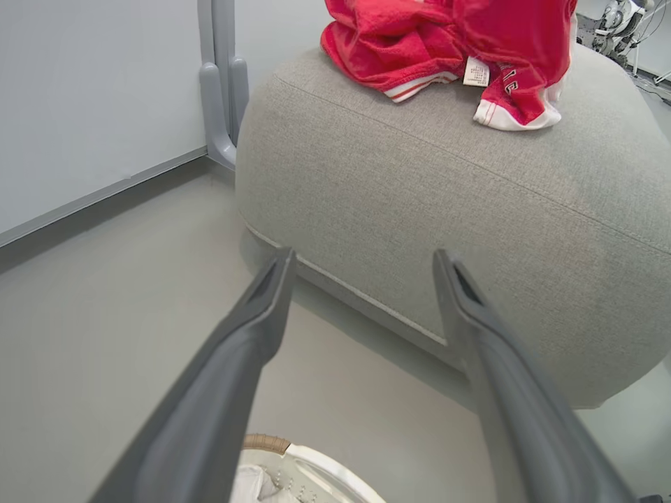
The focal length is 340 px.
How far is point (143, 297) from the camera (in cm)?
49.9
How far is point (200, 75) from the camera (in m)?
0.591
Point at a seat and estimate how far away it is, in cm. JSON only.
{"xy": [466, 189], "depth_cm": 32.3}
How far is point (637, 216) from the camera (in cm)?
30.1
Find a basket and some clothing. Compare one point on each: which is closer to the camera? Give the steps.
Basket: at (268, 443), depth: about 26.8 cm
Clothing: at (452, 42), depth: about 34.0 cm
Comparison: 26.8 < 34.0
Closer to the camera: basket
